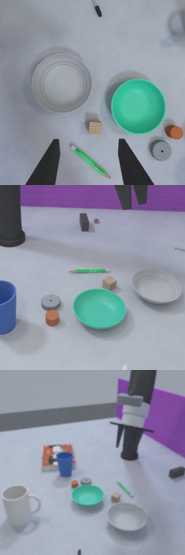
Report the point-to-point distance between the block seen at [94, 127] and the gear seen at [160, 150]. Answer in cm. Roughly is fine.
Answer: 15 cm
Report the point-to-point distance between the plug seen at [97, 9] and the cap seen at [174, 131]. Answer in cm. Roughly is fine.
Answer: 32 cm
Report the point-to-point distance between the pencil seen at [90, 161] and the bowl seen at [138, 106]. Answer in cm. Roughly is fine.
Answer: 16 cm
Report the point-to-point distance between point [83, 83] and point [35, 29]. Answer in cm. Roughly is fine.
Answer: 16 cm
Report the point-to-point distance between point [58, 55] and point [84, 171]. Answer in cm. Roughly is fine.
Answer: 26 cm
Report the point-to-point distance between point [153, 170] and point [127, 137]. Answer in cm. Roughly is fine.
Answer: 10 cm
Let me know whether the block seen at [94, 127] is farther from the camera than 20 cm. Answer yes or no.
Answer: yes
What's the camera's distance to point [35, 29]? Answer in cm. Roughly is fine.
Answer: 36 cm
